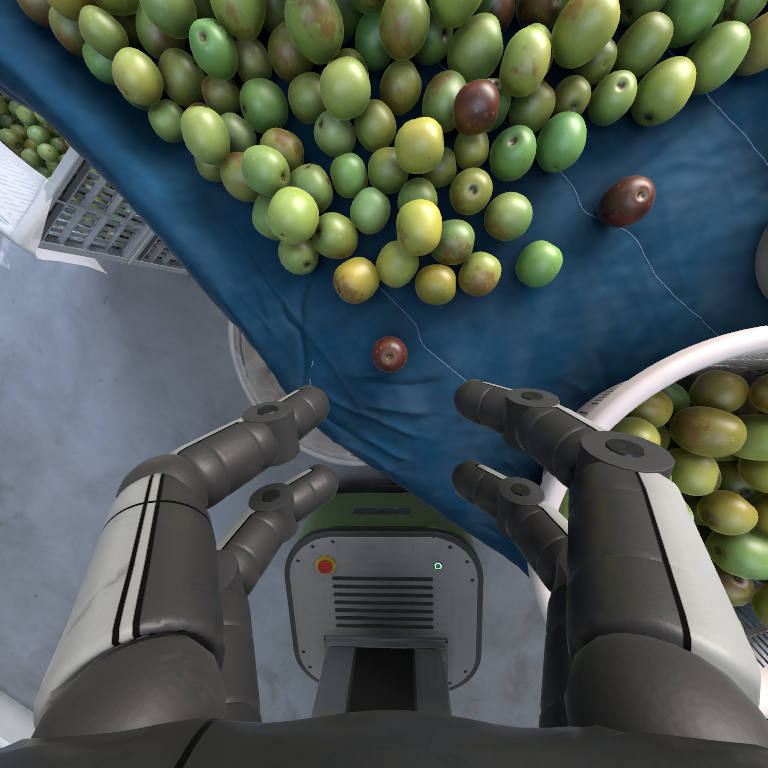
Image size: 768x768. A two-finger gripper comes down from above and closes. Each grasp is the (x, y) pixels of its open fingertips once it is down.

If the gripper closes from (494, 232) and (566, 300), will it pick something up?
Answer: No

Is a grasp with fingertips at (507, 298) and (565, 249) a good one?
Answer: Yes

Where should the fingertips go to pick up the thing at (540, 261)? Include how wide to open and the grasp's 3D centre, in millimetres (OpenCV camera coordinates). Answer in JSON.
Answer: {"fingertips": [[503, 313], [559, 218]], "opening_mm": 77, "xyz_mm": [112, -89, 244]}

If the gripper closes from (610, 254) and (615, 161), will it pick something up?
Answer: Yes

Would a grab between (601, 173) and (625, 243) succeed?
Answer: Yes

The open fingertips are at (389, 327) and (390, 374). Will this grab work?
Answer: Yes

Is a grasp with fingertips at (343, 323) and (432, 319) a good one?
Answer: No

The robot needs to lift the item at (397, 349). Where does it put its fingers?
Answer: [[362, 341], [418, 361]]

